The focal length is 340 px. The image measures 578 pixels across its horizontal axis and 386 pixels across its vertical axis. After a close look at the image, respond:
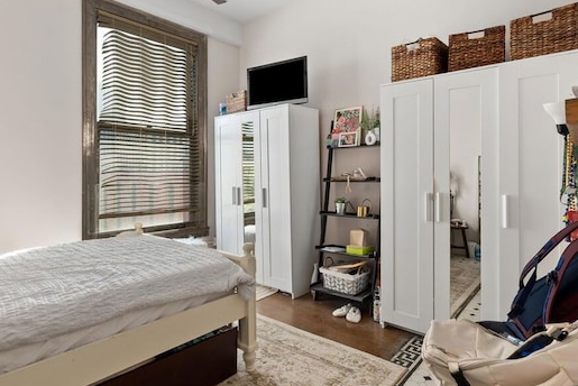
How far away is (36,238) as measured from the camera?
9.08ft

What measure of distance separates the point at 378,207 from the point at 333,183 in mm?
553

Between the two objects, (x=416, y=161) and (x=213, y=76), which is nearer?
(x=416, y=161)

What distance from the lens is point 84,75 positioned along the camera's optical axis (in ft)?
9.82

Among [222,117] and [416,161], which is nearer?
[416,161]

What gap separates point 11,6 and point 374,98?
316 centimetres

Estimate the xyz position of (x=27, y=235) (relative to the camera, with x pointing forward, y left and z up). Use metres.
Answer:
(2.71, 2.13, -0.34)

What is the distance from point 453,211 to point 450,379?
169cm

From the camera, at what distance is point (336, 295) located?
3.31 m

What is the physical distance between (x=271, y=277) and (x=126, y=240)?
159 cm

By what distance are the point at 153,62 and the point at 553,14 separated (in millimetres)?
3352

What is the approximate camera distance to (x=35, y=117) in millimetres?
2724

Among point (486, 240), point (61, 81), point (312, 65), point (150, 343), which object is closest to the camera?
point (150, 343)

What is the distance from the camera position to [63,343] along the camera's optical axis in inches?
54.9

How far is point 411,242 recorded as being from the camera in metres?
2.70

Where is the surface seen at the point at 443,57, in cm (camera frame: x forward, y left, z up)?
(269, -120, 105)

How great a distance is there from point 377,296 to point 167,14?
347 cm

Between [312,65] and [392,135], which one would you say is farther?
[312,65]

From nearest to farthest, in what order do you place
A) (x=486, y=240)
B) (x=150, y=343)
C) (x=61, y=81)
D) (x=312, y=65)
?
(x=150, y=343)
(x=486, y=240)
(x=61, y=81)
(x=312, y=65)

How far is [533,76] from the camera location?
2.15 meters

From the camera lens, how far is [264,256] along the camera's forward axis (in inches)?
145

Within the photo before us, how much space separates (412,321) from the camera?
2.71 m

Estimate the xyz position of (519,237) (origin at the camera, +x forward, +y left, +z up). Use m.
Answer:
(2.24, -1.44, -0.27)
